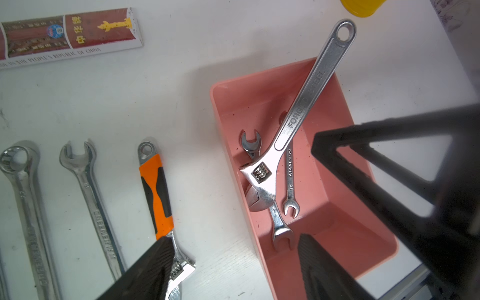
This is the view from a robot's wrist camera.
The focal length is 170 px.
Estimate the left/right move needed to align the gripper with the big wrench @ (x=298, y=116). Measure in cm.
7 cm right
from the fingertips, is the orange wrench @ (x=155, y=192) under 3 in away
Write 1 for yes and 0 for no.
0
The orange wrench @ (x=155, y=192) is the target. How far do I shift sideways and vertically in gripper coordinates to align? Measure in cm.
11 cm left and 6 cm down
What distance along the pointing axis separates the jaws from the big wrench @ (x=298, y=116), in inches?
~5 in
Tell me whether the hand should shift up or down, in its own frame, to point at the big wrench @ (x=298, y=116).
up
